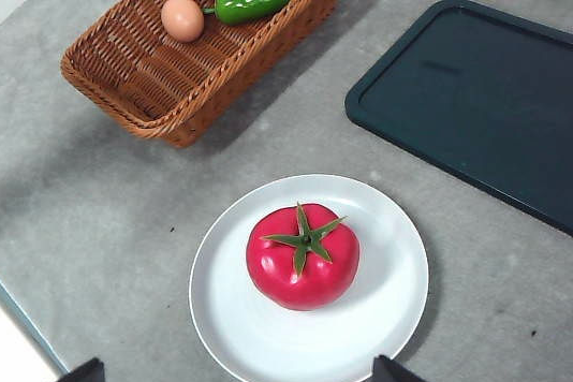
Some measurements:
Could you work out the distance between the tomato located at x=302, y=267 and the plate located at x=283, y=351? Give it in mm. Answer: 76 millimeters
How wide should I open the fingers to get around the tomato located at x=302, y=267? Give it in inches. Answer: 3.1 inches
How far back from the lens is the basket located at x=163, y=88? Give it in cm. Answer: 53.0 centimeters
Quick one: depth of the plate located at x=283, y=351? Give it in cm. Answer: 37.0 centimeters
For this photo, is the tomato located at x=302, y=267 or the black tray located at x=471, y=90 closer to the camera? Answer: the tomato
